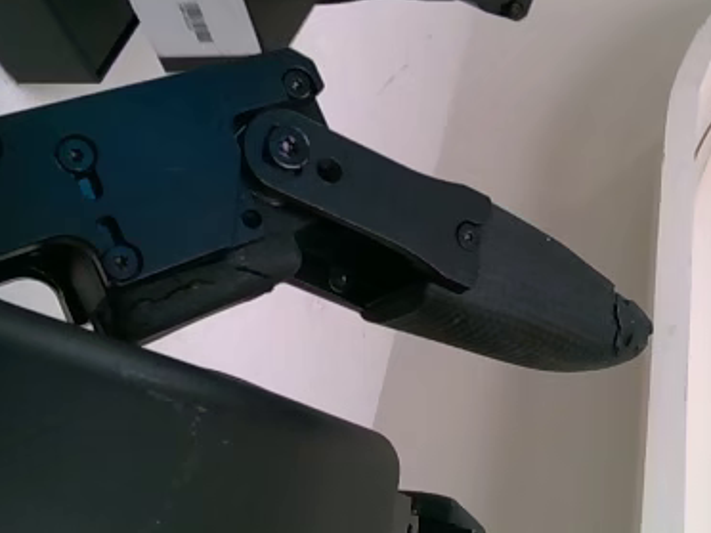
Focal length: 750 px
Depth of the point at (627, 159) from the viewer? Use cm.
112.2cm
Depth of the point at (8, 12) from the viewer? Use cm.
23.2cm
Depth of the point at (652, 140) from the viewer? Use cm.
112.3cm
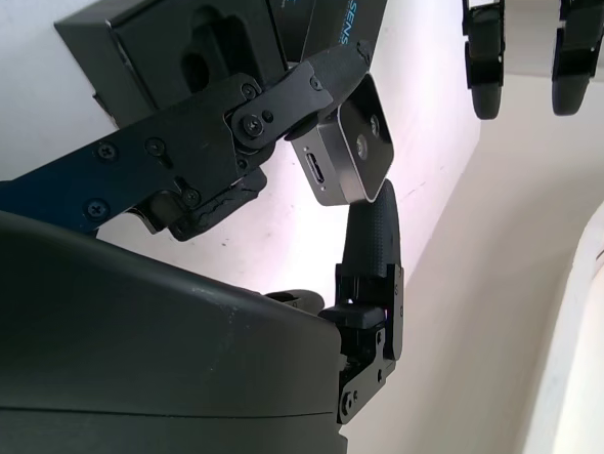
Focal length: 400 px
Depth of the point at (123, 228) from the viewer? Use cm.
20.6cm
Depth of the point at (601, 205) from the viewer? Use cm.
76.9cm
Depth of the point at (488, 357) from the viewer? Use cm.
88.4cm
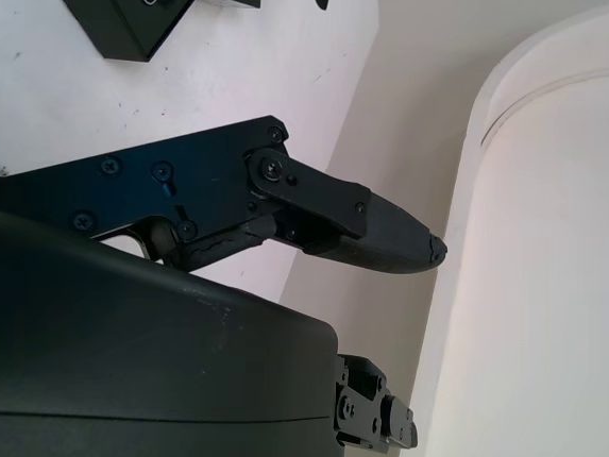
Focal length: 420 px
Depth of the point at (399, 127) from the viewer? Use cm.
117.9cm
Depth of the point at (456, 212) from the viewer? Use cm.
81.1cm
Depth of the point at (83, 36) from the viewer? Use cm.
25.5cm
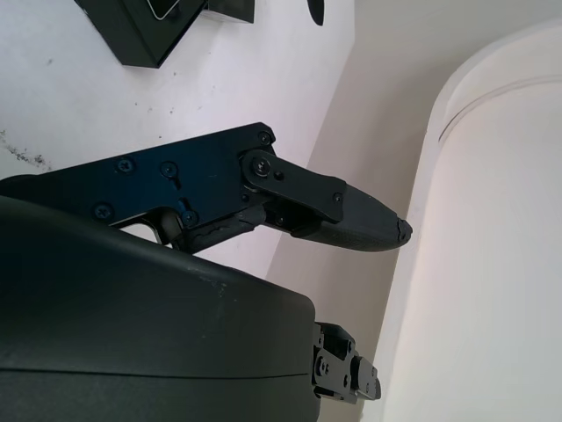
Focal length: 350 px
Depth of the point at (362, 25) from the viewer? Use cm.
133.2cm
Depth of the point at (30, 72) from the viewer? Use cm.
21.3cm
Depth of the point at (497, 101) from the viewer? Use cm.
107.4cm
